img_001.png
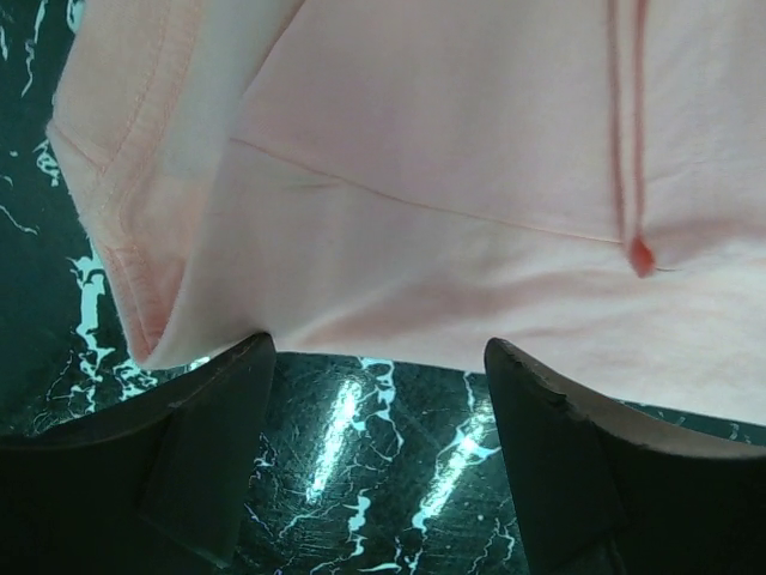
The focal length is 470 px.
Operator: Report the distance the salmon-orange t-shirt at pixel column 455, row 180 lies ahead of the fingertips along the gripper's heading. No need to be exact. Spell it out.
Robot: forty-one millimetres
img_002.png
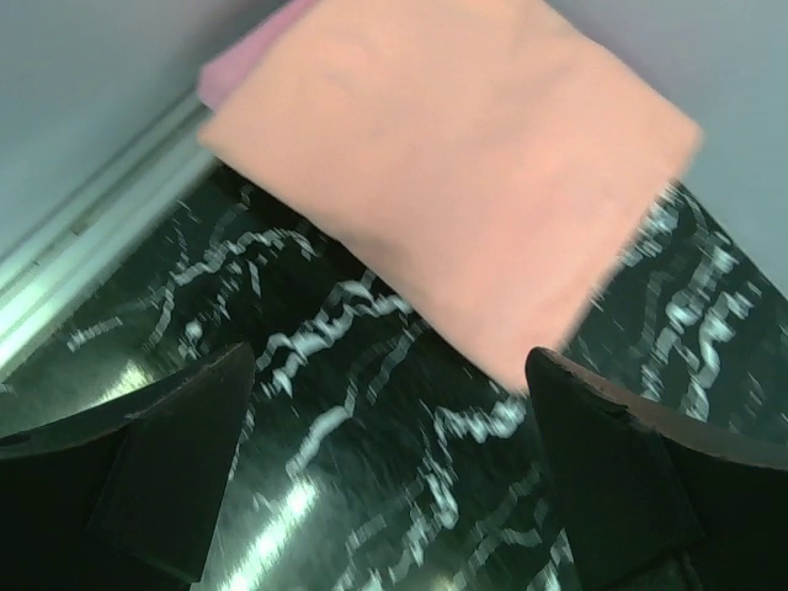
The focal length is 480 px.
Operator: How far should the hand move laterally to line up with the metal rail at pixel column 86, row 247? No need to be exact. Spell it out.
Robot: one hundred sixty-four millimetres to the left
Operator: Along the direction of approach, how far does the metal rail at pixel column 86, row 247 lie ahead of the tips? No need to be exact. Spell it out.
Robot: one hundred three millimetres
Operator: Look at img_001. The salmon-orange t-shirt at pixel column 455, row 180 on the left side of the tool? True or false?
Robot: false
